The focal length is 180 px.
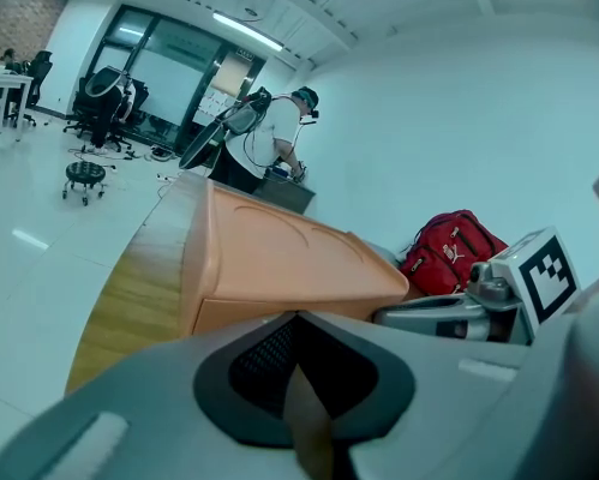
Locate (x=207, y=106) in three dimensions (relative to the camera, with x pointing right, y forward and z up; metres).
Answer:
(-1.769, 2.717, 2.585)

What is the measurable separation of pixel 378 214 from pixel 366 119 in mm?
873

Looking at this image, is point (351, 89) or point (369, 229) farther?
point (351, 89)

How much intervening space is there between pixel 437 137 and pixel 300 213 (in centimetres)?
119.9

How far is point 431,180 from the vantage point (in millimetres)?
828

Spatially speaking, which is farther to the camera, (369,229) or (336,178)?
(336,178)

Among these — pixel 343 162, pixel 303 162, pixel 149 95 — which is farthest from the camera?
pixel 149 95

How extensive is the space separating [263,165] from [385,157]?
84.1cm

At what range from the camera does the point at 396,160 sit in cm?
101.8

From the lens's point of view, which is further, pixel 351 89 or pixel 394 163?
pixel 351 89

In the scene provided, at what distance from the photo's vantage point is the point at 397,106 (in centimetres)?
105.1

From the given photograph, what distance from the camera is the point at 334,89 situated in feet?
5.86

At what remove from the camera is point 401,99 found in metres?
1.03

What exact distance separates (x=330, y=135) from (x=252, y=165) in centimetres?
96.8

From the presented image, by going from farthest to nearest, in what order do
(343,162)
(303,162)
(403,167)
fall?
(303,162) → (343,162) → (403,167)

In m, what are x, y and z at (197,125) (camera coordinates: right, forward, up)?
(-1.984, 2.834, 2.237)

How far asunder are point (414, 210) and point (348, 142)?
0.88 m

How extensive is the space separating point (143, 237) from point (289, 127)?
1.24 m

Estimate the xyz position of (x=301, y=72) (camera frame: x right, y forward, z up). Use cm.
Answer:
(9.1, 261.1, 312.8)

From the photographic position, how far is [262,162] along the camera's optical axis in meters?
1.17

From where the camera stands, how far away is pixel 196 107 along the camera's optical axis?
2663mm

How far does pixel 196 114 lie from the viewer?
8.955ft

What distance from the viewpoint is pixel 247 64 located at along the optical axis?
2542mm
